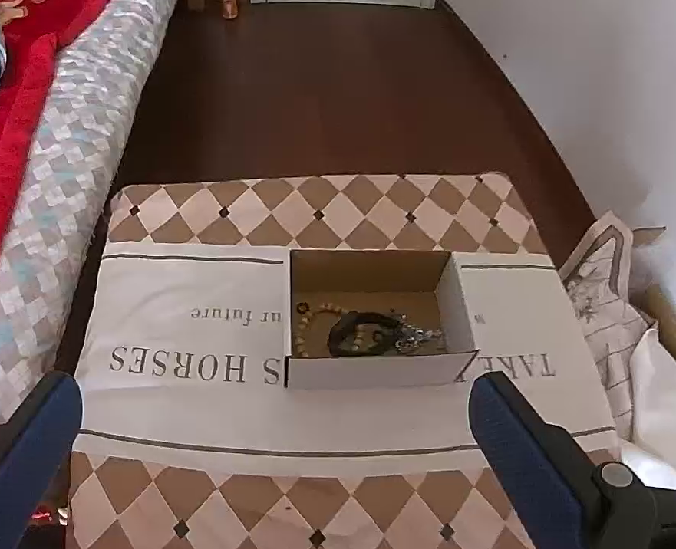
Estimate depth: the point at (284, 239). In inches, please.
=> Approximately 22.5 inches.
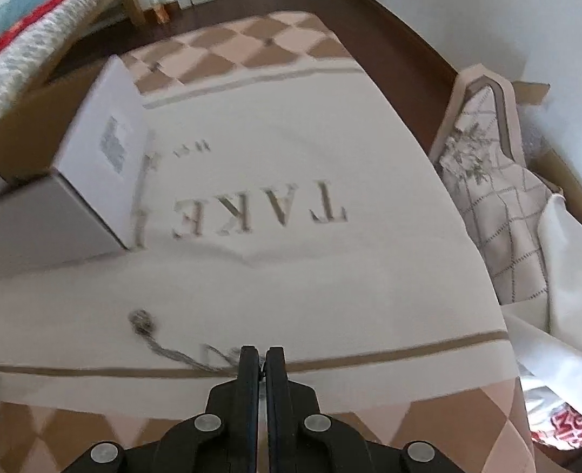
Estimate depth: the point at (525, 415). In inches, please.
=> Approximately 4.5 inches.
